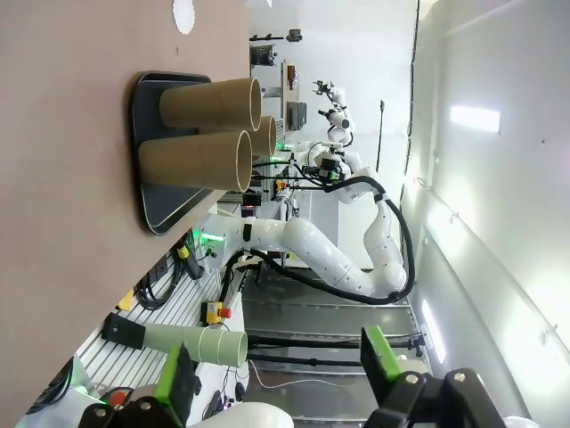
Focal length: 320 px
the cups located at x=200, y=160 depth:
403 mm
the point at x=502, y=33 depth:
2147 mm
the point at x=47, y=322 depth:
267 mm
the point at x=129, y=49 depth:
380 mm
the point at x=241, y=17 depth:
927 mm
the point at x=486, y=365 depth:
2207 mm
